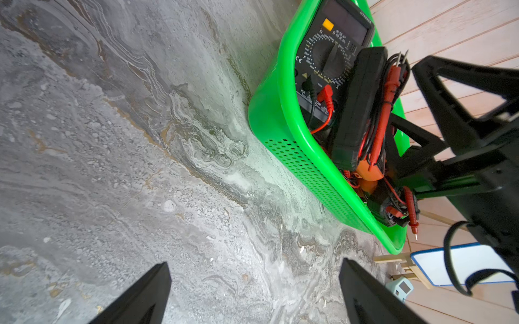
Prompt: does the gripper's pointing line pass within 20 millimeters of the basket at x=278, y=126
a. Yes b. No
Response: b

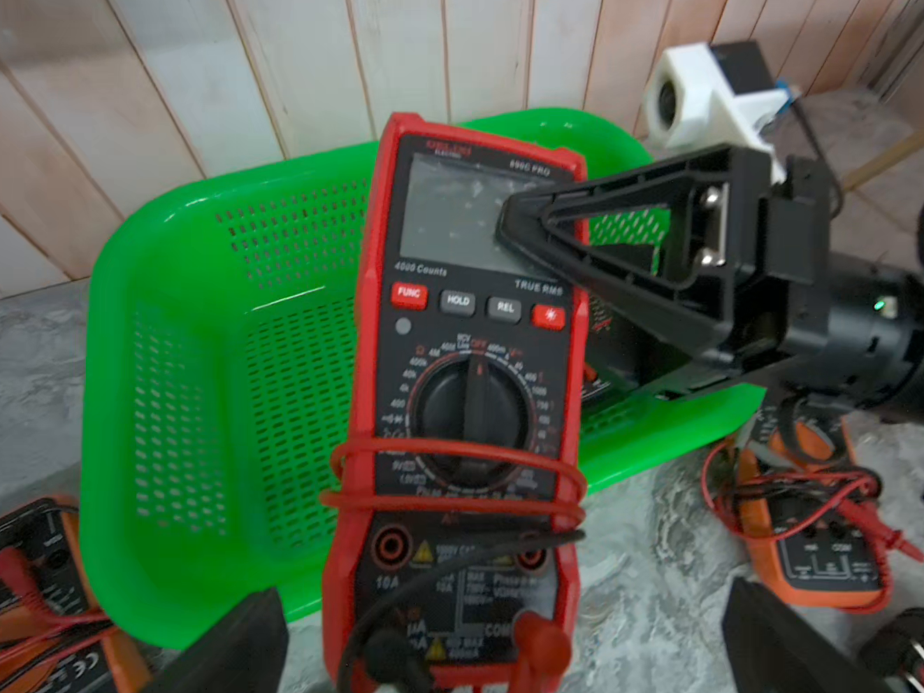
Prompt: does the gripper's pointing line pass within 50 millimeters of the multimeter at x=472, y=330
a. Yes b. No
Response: a

